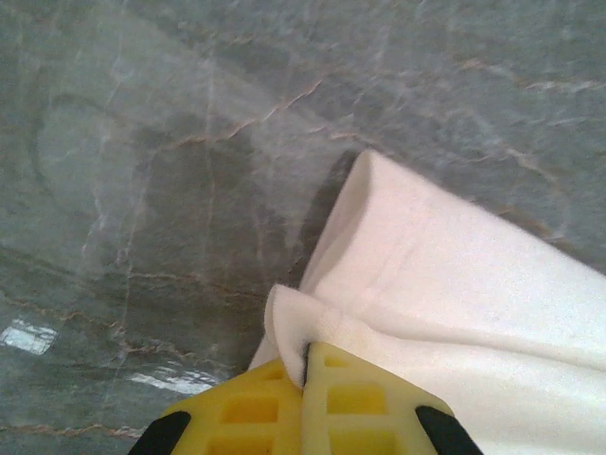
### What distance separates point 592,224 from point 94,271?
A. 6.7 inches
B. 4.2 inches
A. 6.7 inches

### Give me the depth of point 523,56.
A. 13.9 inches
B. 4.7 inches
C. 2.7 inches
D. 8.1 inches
B. 4.7 inches

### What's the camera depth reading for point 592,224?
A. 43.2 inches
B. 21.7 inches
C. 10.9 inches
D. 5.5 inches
D. 5.5 inches

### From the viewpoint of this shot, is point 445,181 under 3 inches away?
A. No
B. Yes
A. No

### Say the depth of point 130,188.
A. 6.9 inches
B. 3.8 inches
B. 3.8 inches

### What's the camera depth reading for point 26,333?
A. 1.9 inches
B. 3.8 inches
B. 3.8 inches

